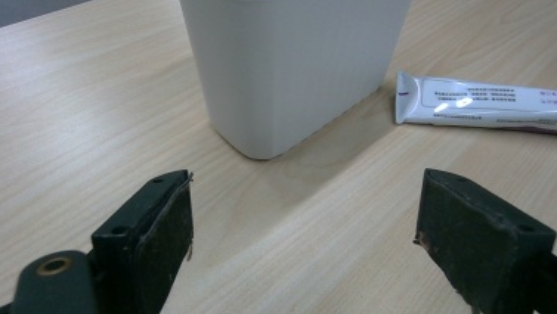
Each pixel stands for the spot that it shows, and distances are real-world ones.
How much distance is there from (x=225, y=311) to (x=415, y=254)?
0.351 ft

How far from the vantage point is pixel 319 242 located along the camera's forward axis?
0.591 feet

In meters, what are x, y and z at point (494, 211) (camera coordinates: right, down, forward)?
(0.048, 0.012, 0.071)

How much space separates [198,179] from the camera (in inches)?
8.19

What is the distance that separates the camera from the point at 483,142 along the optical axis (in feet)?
0.769

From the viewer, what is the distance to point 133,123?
9.52 inches

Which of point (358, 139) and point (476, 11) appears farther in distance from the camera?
point (476, 11)

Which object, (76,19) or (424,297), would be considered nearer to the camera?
(424,297)

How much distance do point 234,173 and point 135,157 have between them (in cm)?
7.0

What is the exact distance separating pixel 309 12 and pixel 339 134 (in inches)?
4.18

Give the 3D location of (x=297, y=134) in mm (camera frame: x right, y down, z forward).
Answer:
(13, -15, 214)

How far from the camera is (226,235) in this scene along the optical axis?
0.182 meters

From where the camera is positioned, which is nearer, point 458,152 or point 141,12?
point 458,152

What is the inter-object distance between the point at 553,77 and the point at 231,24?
1.019 ft

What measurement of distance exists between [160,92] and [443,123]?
0.225 metres

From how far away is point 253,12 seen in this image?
5.33 inches

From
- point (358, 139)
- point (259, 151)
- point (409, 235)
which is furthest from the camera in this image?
point (358, 139)

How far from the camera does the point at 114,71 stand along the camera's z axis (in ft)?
0.937

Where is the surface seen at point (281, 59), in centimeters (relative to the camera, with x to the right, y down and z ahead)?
(0.1, -4.8, 15.8)

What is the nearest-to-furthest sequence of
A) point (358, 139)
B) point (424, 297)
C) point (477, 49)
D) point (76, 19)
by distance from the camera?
point (424, 297) < point (358, 139) < point (477, 49) < point (76, 19)

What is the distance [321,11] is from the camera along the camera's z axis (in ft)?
0.503

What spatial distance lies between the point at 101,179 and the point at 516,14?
18.15 inches

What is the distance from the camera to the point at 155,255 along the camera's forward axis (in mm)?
72
